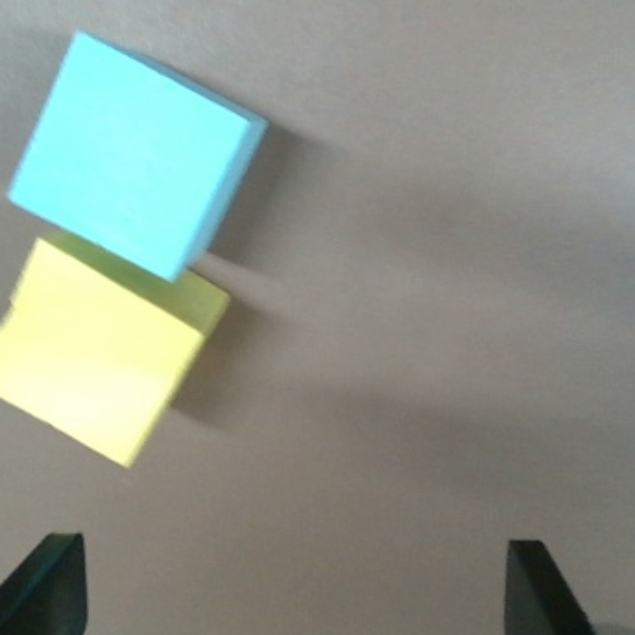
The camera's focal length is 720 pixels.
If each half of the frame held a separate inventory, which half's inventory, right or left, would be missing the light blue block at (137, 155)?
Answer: right
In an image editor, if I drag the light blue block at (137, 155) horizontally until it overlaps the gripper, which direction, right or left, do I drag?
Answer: right
